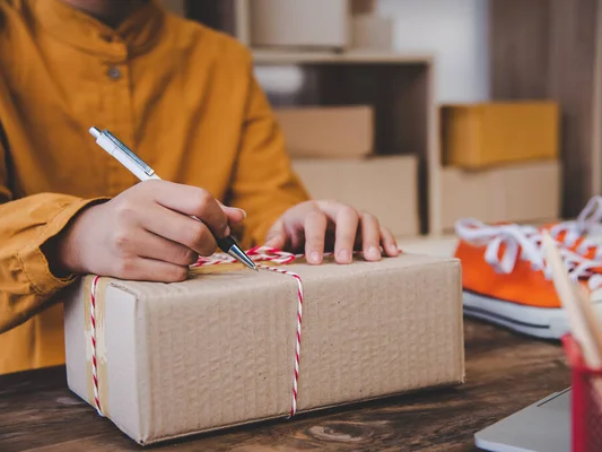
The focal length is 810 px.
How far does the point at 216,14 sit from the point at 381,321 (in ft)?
6.00

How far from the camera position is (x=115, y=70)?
113cm

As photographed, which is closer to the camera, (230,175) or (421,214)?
(230,175)

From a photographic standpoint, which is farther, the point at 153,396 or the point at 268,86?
the point at 268,86

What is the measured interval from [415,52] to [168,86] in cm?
147

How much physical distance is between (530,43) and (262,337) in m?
2.70

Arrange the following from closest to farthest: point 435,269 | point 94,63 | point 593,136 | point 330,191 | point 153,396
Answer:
1. point 153,396
2. point 435,269
3. point 94,63
4. point 330,191
5. point 593,136

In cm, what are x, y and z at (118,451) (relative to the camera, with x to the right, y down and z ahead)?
(-13, 16, 57)

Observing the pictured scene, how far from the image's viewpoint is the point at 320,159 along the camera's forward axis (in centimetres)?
236

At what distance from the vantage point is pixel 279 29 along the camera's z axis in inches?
90.6

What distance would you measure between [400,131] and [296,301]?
214 cm

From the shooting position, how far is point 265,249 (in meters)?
0.74

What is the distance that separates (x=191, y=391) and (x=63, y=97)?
2.12 feet

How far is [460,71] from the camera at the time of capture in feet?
10.3

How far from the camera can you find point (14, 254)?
709 millimetres

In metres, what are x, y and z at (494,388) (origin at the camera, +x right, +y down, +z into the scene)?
(0.17, 0.14, 0.70)

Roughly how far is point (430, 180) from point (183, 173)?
1468mm

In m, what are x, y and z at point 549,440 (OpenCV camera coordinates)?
(0.17, 0.14, 0.54)

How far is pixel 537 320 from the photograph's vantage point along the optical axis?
88 centimetres

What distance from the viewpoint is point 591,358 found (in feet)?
1.32

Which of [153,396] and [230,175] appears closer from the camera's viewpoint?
[153,396]

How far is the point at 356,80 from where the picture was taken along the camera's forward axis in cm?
280

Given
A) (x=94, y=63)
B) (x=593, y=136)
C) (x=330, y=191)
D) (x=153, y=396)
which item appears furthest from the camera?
(x=593, y=136)
